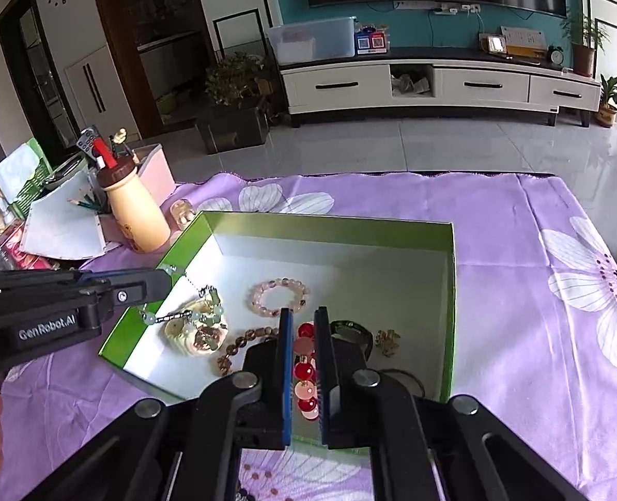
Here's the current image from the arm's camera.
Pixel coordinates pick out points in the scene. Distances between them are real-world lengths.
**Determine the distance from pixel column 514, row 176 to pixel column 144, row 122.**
2.75 m or so.

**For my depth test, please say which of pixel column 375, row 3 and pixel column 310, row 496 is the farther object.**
Pixel column 375, row 3.

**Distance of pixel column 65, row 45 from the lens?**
Close to 1.73 m.

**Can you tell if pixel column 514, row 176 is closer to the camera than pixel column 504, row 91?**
yes

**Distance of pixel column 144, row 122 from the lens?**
The depth is 2.32 m.

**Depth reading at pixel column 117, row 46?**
1.80 m, roughly.

